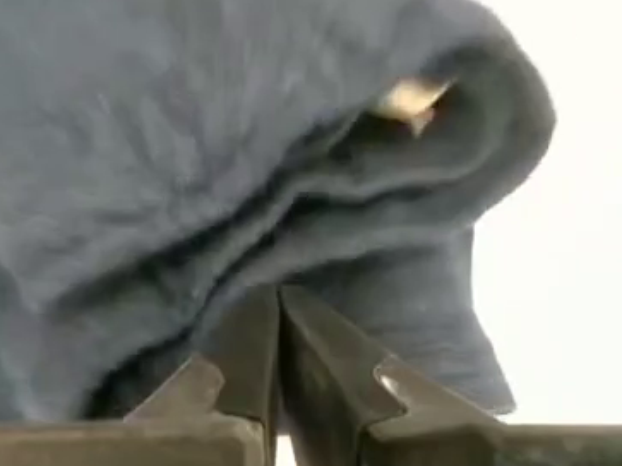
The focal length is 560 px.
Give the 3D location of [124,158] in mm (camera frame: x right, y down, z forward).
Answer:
(-44, -18, 126)

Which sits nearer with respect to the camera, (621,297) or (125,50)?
(125,50)

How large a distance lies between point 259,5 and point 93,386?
0.098m

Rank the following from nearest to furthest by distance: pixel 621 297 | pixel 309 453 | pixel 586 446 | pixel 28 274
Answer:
pixel 586 446 < pixel 309 453 < pixel 28 274 < pixel 621 297

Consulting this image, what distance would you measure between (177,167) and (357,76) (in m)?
0.047

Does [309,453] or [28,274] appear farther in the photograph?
[28,274]

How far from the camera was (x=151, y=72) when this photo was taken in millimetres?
128

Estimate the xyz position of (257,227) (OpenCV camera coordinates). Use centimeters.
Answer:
(-1.3, -0.1, 12.7)

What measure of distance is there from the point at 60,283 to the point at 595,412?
0.153 meters

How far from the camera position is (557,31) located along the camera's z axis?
210mm

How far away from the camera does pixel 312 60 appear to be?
0.132m

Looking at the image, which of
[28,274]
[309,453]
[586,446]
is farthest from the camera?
[28,274]

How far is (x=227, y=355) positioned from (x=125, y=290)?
57 mm

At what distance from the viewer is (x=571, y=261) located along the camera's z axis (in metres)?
0.185

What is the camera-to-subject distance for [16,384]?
0.119 m

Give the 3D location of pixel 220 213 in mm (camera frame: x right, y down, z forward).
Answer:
(-21, -5, 126)

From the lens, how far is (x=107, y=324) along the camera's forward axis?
0.121 m

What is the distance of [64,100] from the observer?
124mm

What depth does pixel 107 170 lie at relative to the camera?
125 mm

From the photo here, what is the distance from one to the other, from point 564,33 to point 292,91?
5.12 inches

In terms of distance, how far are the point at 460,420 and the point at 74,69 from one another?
0.370 feet

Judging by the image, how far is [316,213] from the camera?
133 millimetres

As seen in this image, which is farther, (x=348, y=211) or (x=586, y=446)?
(x=348, y=211)
